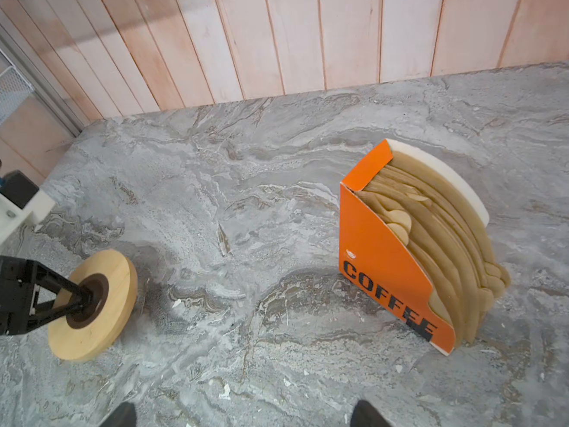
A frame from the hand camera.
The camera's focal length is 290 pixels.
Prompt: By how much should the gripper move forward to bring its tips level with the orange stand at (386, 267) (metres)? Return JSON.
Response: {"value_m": 0.132}

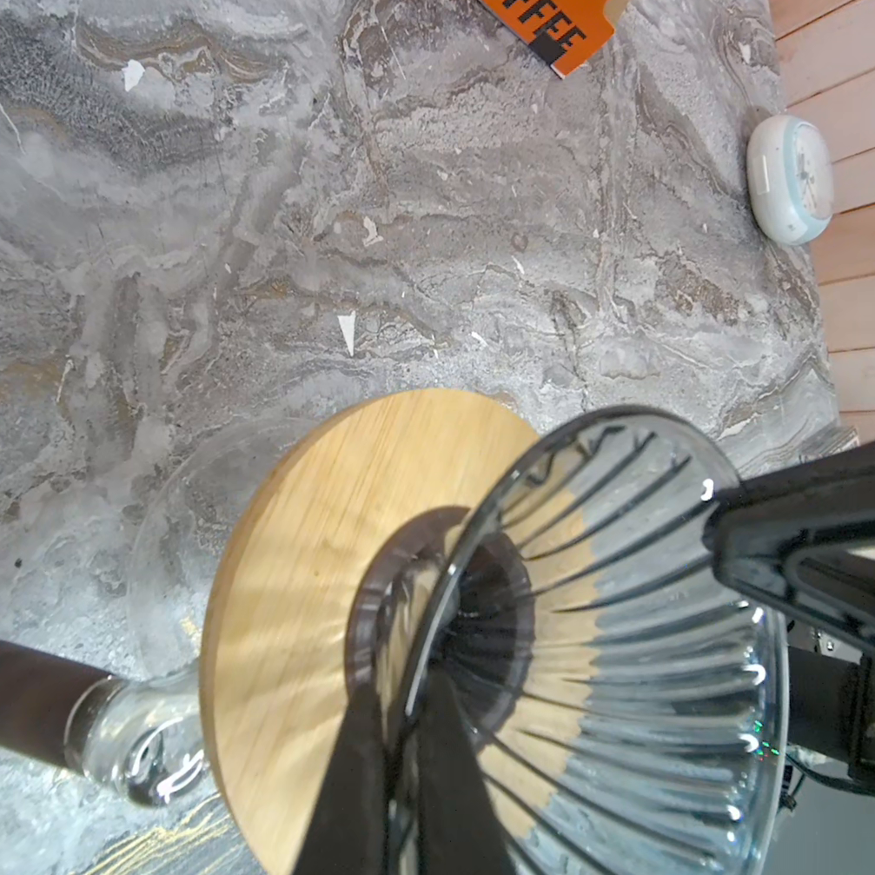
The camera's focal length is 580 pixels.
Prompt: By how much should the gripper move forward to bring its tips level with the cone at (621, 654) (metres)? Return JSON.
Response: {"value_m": 0.041}

